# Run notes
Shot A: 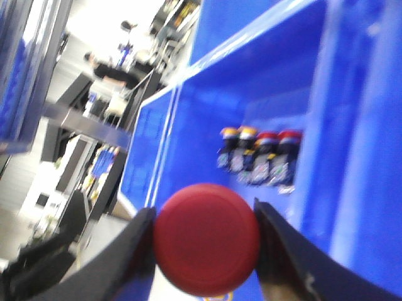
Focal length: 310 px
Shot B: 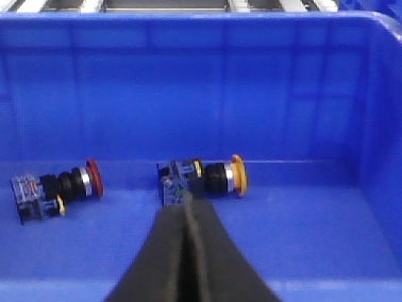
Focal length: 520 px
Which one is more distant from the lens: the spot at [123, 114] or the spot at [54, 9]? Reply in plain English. Farther: the spot at [54, 9]
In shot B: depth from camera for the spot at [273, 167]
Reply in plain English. Around 21.3 inches.
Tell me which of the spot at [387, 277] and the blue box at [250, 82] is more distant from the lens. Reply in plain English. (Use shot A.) That would be the blue box at [250, 82].
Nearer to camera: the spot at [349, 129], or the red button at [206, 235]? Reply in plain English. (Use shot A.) The red button at [206, 235] is the nearer one.
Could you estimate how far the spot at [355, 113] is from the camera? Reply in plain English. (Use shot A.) The spot at [355, 113] sits about 10.1 inches away.
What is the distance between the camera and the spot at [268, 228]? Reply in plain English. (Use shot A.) I'd say 3.7 inches.
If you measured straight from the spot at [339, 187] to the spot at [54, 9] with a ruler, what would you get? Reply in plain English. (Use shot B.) Estimated: 28.4 inches.
